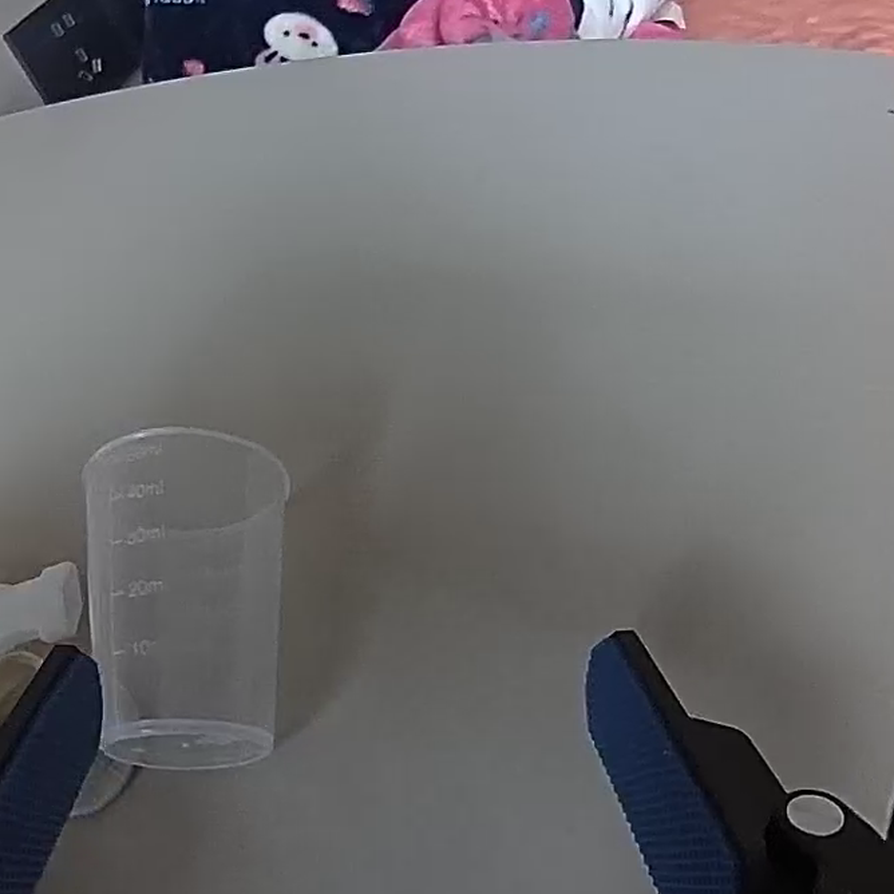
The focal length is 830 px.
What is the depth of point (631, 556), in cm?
15.0
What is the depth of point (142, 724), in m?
0.13
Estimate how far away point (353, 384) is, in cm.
20.3
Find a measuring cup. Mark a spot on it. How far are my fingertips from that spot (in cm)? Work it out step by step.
Where the fingertips would meet: at (348, 670), depth ≈ 12.9 cm
Measuring cup: at (180, 505), depth ≈ 15.1 cm
Ahead = object depth − fingertip depth = 15.1 − 12.9 = 2.2 cm
Right of the fingertips ≈ -3.1 cm
Down from the fingertips ≈ -2.5 cm
Distance = √(ahead² + right² + down²) = √(2.2² + (-3.1)² + (-2.5)²) = 4.5 cm
